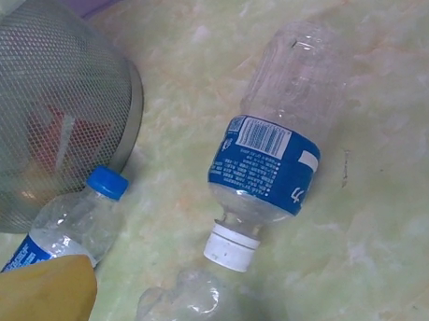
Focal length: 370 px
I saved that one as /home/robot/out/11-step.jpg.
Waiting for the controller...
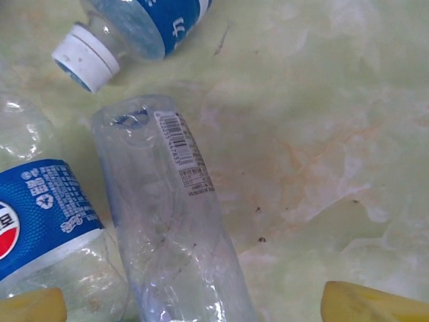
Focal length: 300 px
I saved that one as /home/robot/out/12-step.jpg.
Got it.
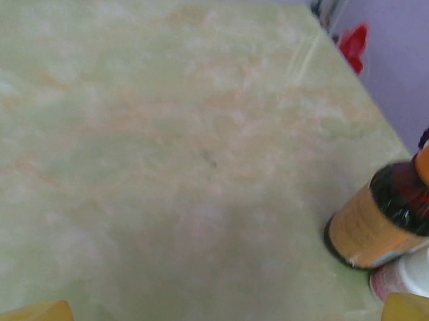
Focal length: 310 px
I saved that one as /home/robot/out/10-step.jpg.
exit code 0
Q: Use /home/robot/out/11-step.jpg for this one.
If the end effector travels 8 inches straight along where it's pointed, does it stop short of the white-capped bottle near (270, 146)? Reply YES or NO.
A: NO
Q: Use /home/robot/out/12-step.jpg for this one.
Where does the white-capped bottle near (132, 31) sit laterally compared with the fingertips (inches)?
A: About 1.2 inches to the left.
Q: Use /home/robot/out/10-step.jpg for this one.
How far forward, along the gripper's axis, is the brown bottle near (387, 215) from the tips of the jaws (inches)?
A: I'd say 2.7 inches.
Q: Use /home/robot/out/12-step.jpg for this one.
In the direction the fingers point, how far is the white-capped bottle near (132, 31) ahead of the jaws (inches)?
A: Roughly 4.1 inches ahead of the tips.
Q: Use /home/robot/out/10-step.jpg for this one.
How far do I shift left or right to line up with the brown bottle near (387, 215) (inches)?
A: Close to 3.3 inches to the right.
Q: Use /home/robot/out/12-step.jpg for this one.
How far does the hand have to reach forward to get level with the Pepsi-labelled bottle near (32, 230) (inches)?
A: That'd be 1.6 inches.
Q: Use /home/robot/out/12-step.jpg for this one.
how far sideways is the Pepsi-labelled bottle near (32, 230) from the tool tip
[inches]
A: Approximately 2.7 inches to the left.
